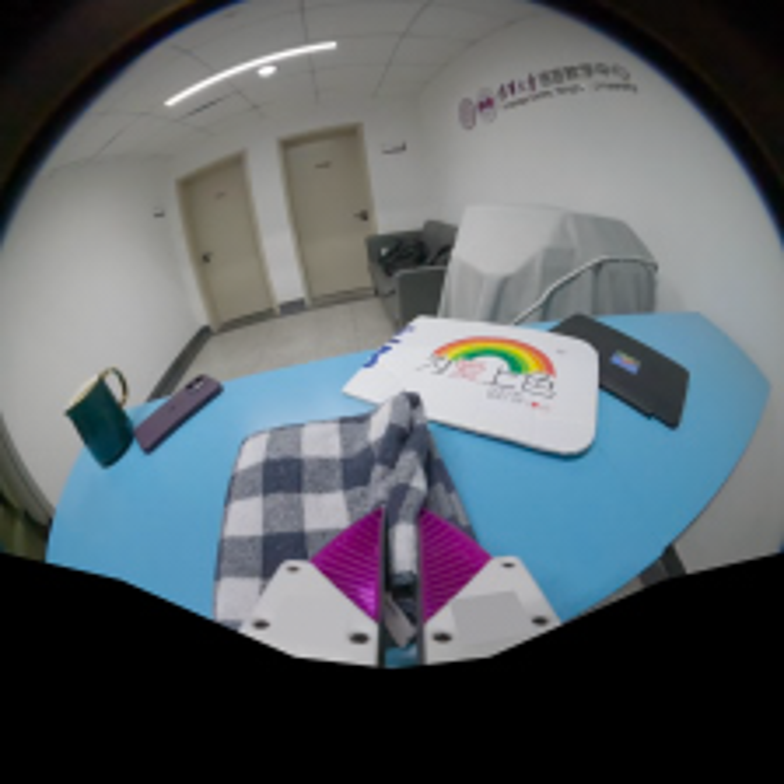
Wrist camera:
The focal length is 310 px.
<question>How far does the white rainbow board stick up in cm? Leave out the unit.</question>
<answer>2.1</answer>
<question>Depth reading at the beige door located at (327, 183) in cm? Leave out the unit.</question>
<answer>282.0</answer>
